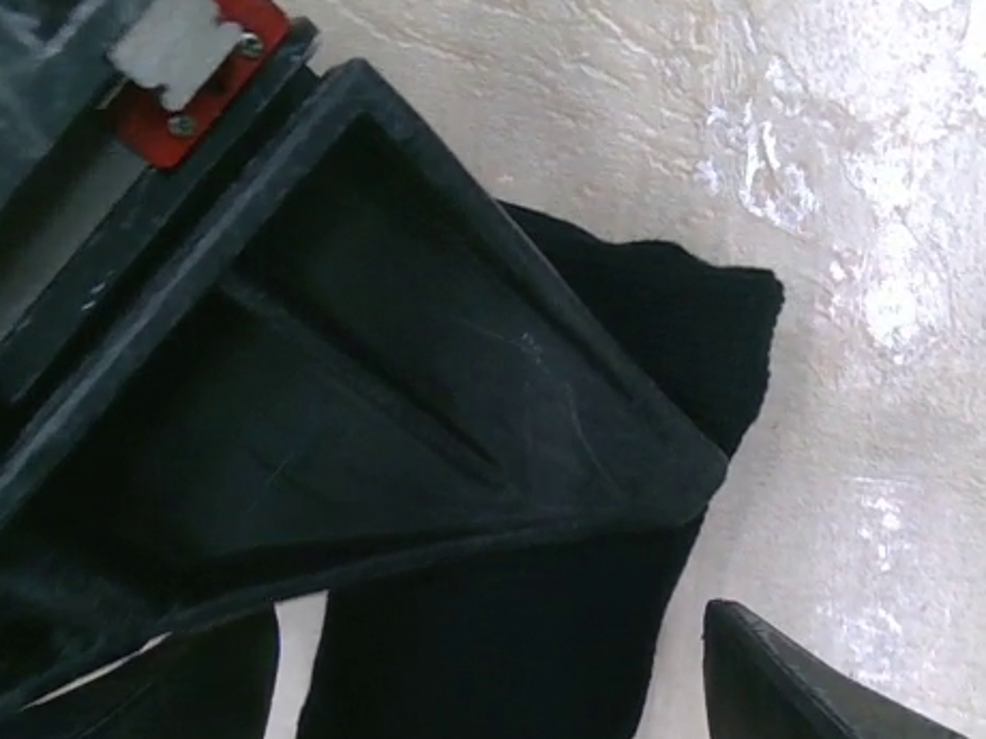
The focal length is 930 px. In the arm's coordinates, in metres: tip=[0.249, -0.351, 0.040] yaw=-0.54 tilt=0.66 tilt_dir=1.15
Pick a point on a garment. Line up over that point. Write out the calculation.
Garment: at (485, 654)
Spot straight below the gripper: (487, 617)
Offset right in the picture ≈ 0.000 m
Offset up in the picture ≈ -0.002 m
Picture right, in the arm's axes = (cos(yaw), sin(yaw)) = (cos(-0.54), sin(-0.54)) = (0.858, -0.514)
Picture up, in the arm's axes = (-sin(yaw), cos(yaw)) = (0.514, 0.858)
Move = offset right × picture right + offset up × picture up = 0.000 × (0.858, -0.514) + (-0.002) × (0.514, 0.858) = (-0.001, -0.002) m
New position = tip + move = (0.249, -0.351) + (-0.001, -0.002) = (0.248, -0.353) m
Length of the move = √((-0.001)² + (-0.002)²) = 0.002 m
Lined up before the move (within 0.02 m)? 0.002 < 0.02, so yes
